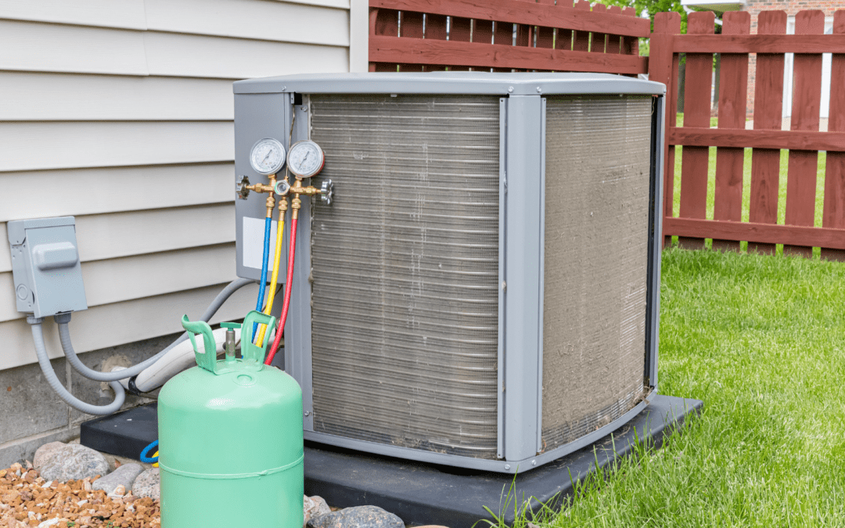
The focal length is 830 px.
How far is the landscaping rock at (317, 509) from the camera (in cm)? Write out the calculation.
Edges: (305, 495), (305, 527)
Real size: about 8.0 cm
Apparent size = 527 - 495 = 32 px
Depth = focal length * real size / apparent size = 830 * 8.0 / 32 = 207.5 cm
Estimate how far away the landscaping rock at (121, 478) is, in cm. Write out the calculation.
Edges: (94, 490), (139, 464)
Real size: about 13.9 cm
Apparent size = sqrt((139 - 94)^2 + (490 - 464)^2) = 52 px
Depth = focal length * real size / apparent size = 830 * 13.9 / 52 = 221.9 cm
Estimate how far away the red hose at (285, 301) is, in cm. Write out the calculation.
Edges: (297, 219), (269, 365)
Real size: about 38.4 cm
Apparent size = sqrt((297 - 269)^2 + (365 - 219)^2) = 149 px
Depth = focal length * real size / apparent size = 830 * 38.4 / 149 = 213.9 cm
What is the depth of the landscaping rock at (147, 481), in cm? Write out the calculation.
Edges: (153, 467), (153, 500)
Real size: about 8.6 cm
Apparent size = 500 - 467 = 33 px
Depth = focal length * real size / apparent size = 830 * 8.6 / 33 = 216.3 cm
